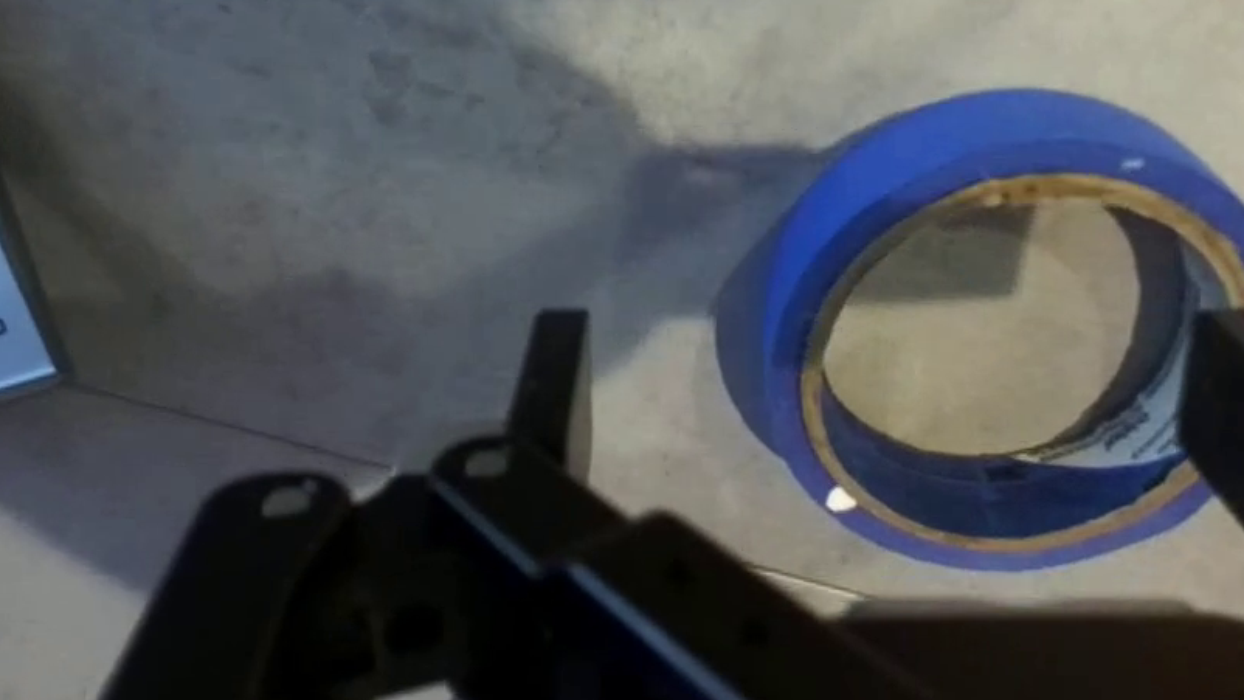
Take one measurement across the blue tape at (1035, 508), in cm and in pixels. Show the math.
Actual span ≈ 9.1 cm
Opposite edges: (895, 548), (1122, 110)
Span in the image = sqrt((1122 - 895)^2 + (548 - 110)^2) = 493 px
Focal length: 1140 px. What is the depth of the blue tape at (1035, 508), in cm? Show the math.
Distance = focal length * actual span / span in the image = 1140 * 9.1 / 493 = 21.0 cm
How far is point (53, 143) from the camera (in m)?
0.212
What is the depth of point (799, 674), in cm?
8.0
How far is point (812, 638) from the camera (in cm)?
8.5
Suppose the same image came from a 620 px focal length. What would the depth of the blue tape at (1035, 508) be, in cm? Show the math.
Distance = focal length * actual span / span in the image = 620 * 9.1 / 493 = 11.4 cm
